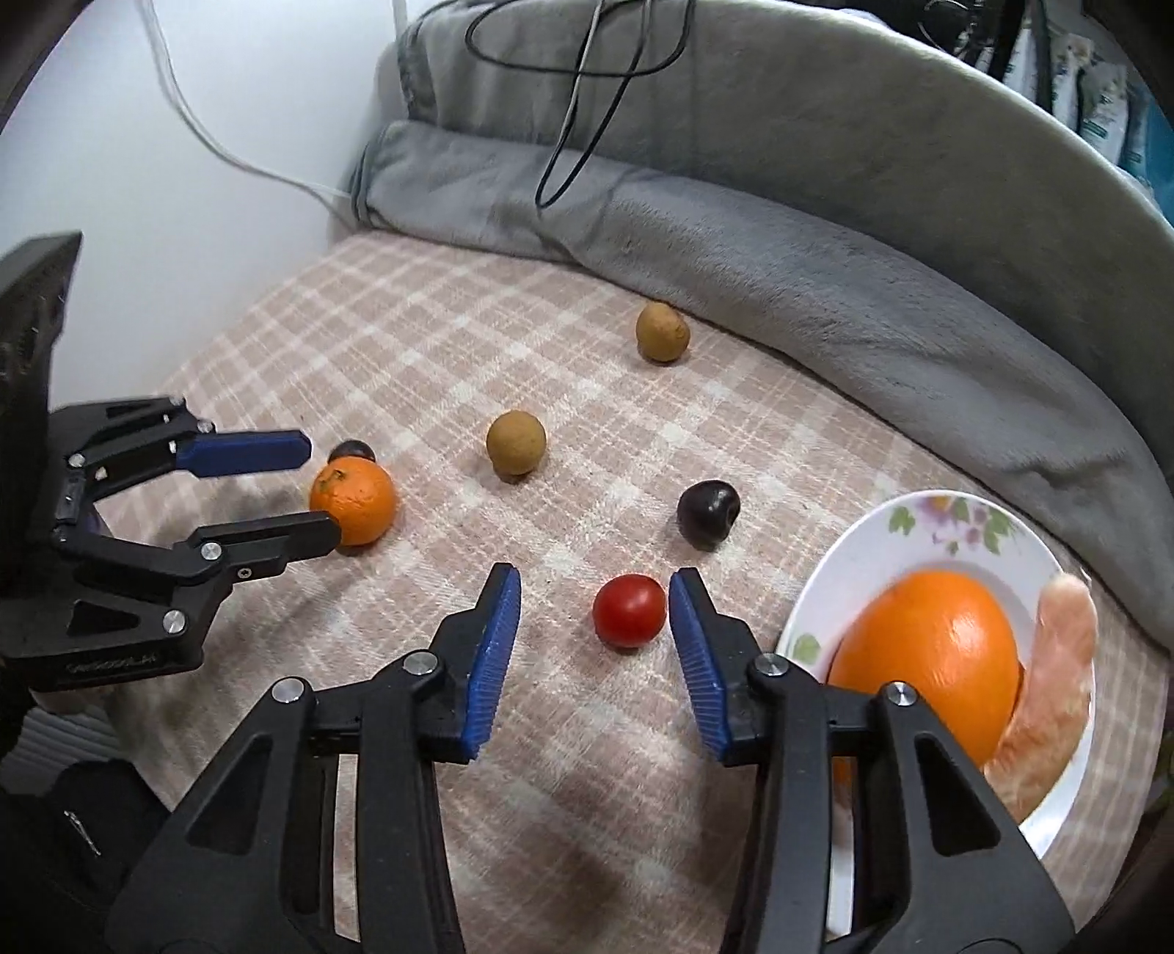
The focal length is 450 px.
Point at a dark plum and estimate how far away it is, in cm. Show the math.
Pixel: (705, 515)
Edges: (689, 543), (722, 481)
Apparent size = √((722 - 689)² + (543 - 481)²) = 70 px
Physical size ≈ 2.7 cm
Distance from the camera = focal length · physical size / apparent size = 450 · 2.7 / 70 = 17.4 cm
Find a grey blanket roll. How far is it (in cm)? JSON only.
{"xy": [783, 263], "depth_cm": 20.5}
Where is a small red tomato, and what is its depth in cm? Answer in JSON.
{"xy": [629, 610], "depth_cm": 13.8}
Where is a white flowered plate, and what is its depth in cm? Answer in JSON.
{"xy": [945, 515], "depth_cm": 14.0}
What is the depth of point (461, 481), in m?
0.19
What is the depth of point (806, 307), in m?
0.20
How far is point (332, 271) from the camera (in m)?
0.31
